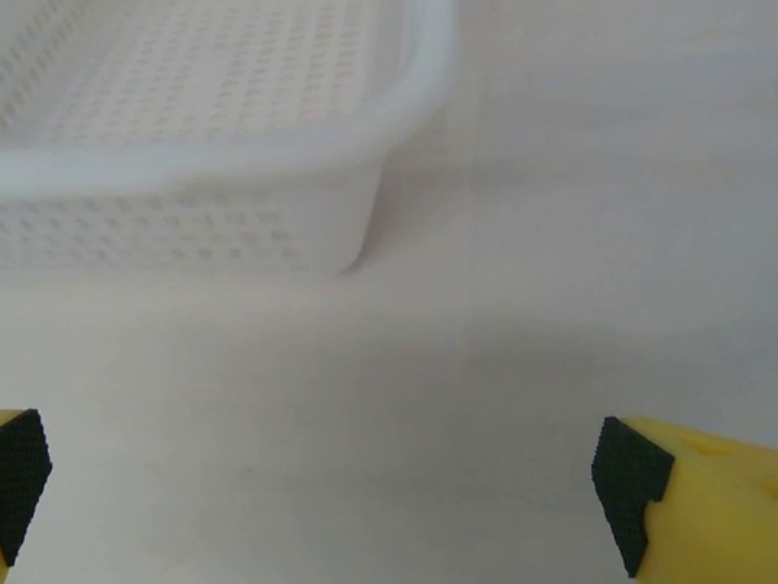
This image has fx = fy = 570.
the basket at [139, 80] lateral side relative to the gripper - Left.
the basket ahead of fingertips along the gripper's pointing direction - 26.4 cm.
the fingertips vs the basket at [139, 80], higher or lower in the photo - Lower.
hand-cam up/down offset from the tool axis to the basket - 0.7 cm up.
